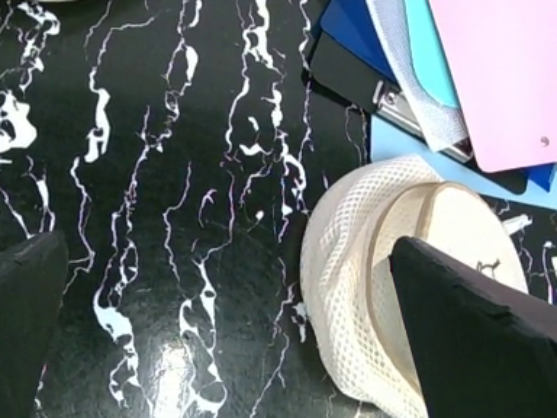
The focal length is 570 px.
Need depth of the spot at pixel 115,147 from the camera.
37 cm
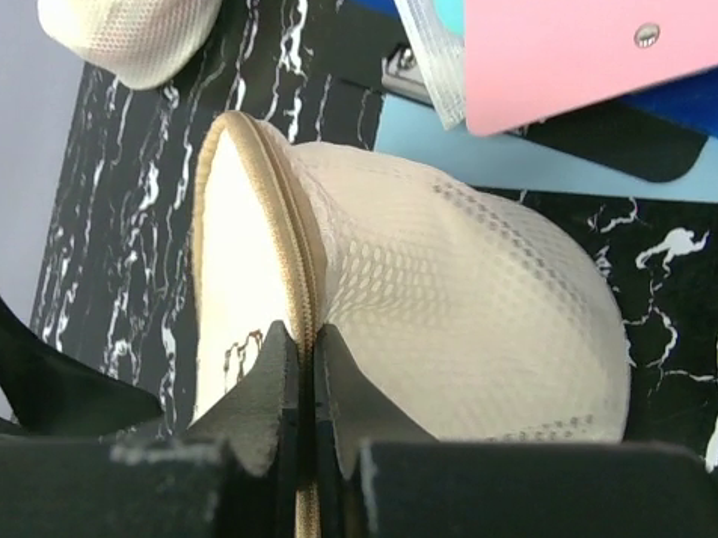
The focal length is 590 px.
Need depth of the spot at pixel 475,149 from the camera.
27 cm
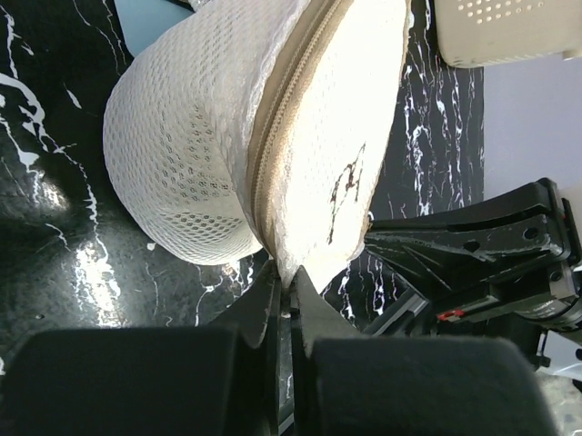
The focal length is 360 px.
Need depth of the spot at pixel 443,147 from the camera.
52 cm
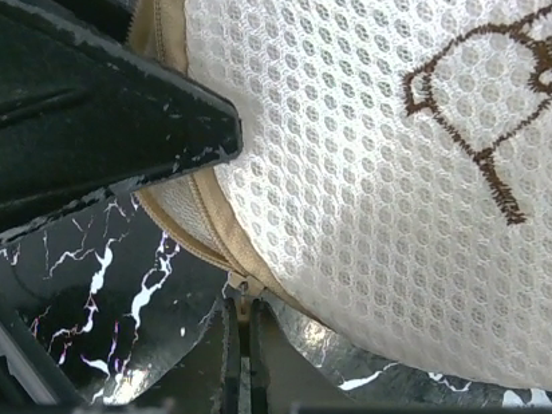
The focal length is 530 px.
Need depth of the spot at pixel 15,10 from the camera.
9 cm
